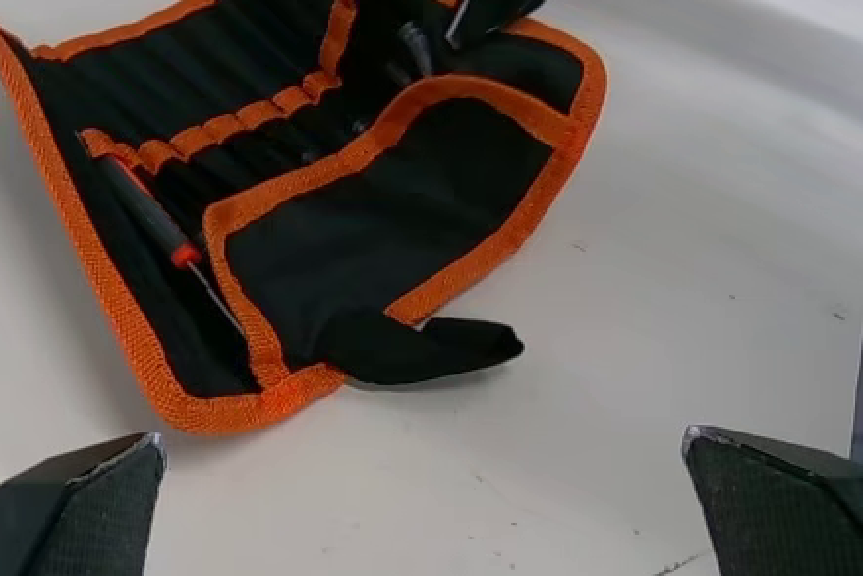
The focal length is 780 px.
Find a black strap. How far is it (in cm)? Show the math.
Pixel: (366, 343)
Opposite edges: (319, 342), (507, 360)
Size in pixels = √((507 - 319)² + (360 - 342)²) = 189 px
Physical size ≈ 5.6 cm
Depth = focal length · physical size / size in pixels = 780 · 5.6 / 189 = 23.1 cm
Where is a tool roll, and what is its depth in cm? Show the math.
Pixel: (352, 166)
Opposite edges: (50, 190), (587, 134)
Size in pixels = √((587 - 50)² + (190 - 134)²) = 540 px
Physical size ≈ 16.3 cm
Depth = focal length · physical size / size in pixels = 780 · 16.3 / 540 = 23.5 cm
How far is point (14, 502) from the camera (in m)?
0.072
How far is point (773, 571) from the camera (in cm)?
8.2
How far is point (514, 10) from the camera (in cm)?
24.2
